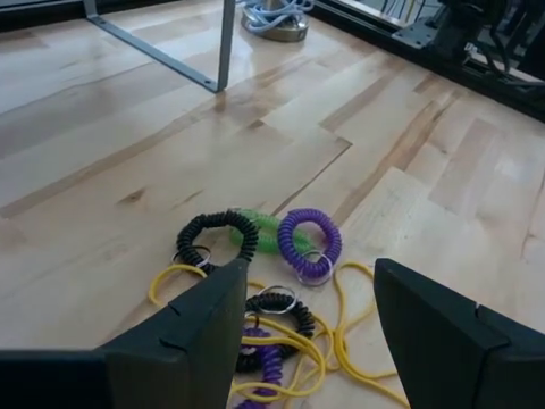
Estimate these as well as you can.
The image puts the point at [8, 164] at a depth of twenty-six centimetres.
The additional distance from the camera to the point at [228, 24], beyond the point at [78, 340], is fifteen centimetres.
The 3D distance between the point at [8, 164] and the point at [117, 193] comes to eight centimetres.
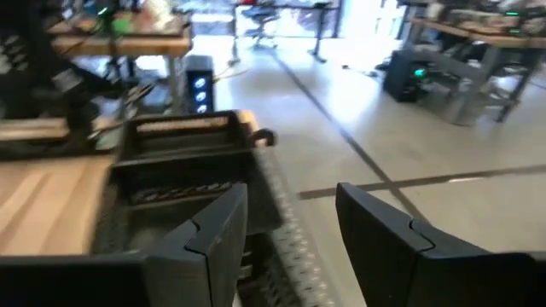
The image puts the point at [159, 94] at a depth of two hundred fifty-six centimetres.
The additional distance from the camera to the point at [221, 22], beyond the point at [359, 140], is one hundred eighty-three centimetres.
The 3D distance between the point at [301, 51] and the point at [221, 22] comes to one hundred forty-six centimetres.
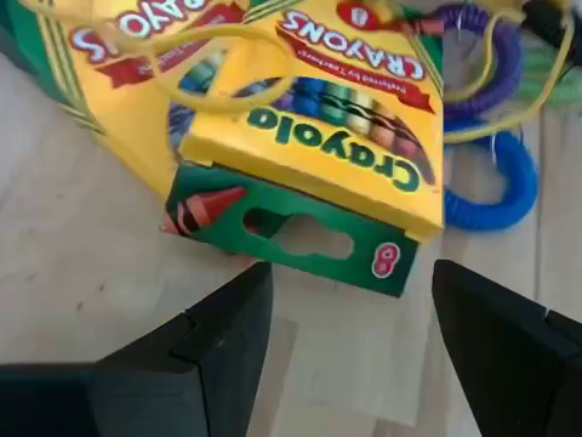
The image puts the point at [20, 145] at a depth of twelve centimetres.
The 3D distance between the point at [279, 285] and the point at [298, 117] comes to five centimetres.
